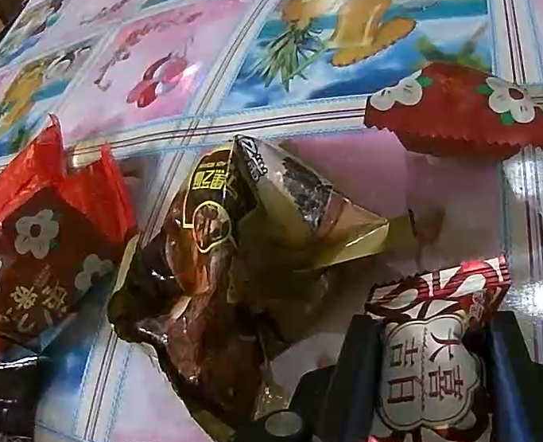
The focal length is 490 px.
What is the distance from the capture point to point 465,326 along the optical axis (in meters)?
0.102

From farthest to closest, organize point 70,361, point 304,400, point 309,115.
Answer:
point 309,115 > point 70,361 > point 304,400

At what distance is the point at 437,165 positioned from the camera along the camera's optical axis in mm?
159

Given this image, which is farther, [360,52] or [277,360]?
[360,52]

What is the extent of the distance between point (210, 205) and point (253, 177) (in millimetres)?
15

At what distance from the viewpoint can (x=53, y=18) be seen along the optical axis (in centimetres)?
48.5

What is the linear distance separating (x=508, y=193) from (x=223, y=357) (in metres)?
0.100

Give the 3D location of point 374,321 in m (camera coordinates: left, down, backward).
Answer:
(-0.023, 0.023, -0.110)

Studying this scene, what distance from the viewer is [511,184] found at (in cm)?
14.3

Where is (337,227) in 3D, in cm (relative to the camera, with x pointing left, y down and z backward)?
(-1.7, 0.2, -12.8)

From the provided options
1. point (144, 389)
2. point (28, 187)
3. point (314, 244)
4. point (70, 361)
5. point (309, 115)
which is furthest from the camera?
point (28, 187)

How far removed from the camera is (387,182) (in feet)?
0.537

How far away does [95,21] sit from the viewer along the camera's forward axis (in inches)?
16.01

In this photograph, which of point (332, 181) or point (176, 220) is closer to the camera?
point (176, 220)

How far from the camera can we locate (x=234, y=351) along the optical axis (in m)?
0.124

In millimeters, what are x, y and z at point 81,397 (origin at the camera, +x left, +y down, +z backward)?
(75, 63, -166)

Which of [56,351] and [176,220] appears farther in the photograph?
[56,351]

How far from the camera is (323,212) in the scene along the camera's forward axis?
130mm

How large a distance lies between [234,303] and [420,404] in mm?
53

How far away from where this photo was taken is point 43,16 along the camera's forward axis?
51.2 centimetres

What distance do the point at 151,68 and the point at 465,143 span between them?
0.224 m

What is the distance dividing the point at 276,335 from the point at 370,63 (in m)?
0.130

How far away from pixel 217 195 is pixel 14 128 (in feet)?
0.924
